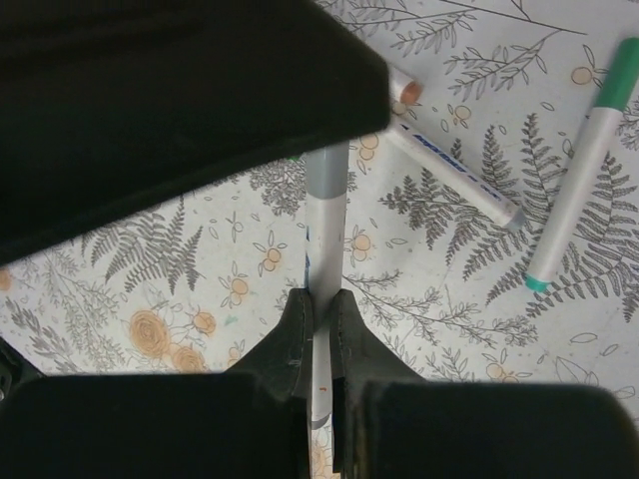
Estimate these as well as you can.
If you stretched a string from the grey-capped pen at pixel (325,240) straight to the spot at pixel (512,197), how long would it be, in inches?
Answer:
5.4 inches
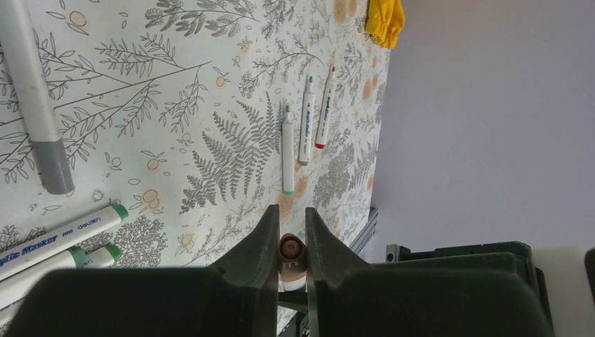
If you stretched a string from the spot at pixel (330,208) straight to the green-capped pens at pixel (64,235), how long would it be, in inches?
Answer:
16.1 inches
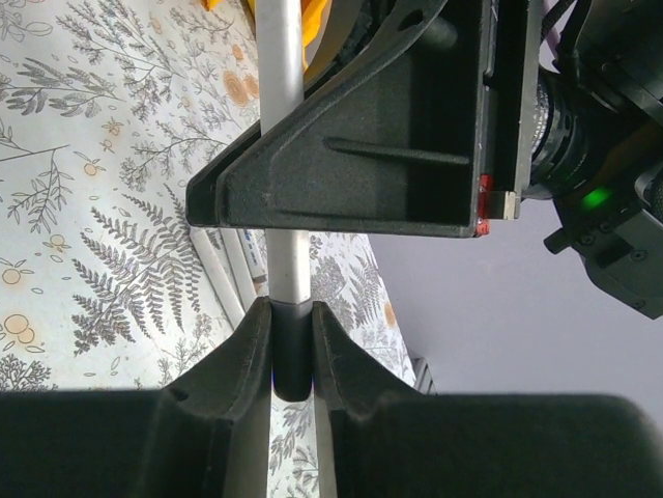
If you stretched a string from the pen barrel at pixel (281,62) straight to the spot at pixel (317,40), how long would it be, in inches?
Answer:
21.2 inches
